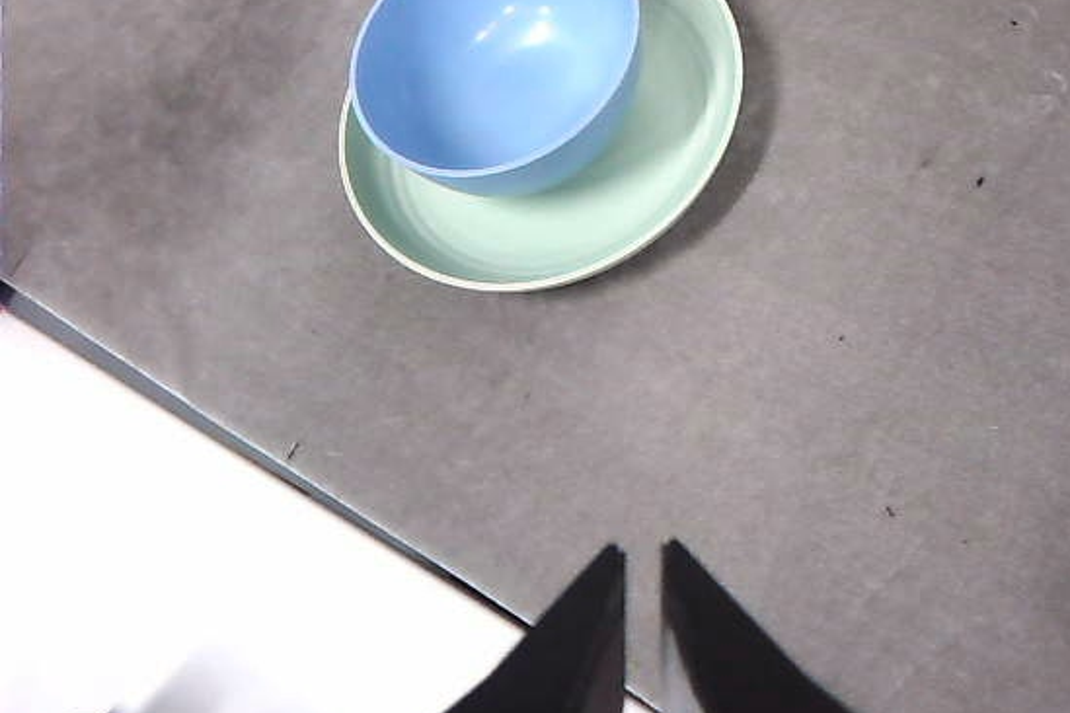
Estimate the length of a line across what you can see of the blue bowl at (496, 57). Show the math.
Physical size ≈ 13.2 cm
Edges: (353, 57), (638, 57)
Apparent size = 638 - 353 = 285 px
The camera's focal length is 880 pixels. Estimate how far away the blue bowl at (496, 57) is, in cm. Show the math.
Depth = focal length * physical size / apparent size = 880 * 13.2 / 285 = 40.8 cm
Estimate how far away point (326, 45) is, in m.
0.490
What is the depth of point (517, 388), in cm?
39.4
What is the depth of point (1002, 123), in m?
0.385
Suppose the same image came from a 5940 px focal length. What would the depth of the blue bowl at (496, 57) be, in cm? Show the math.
Depth = focal length * physical size / apparent size = 5940 * 13.2 / 285 = 275.1 cm
